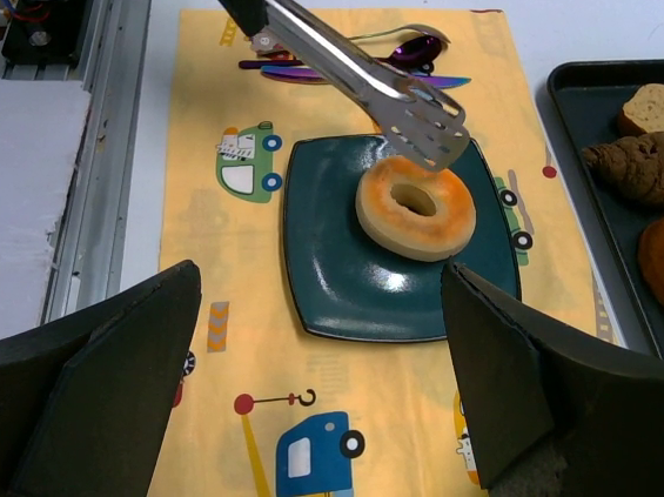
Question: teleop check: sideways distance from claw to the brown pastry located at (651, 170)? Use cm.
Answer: 27.7 centimetres right

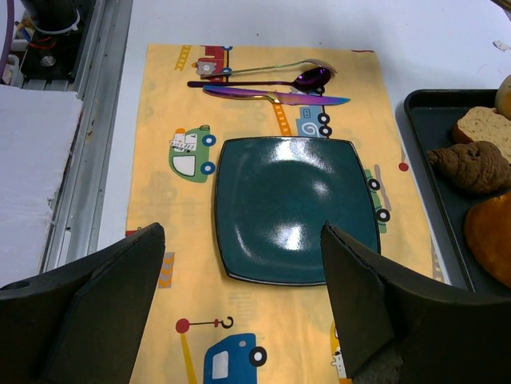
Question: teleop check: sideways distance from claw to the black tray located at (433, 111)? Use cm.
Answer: 27.5 centimetres right

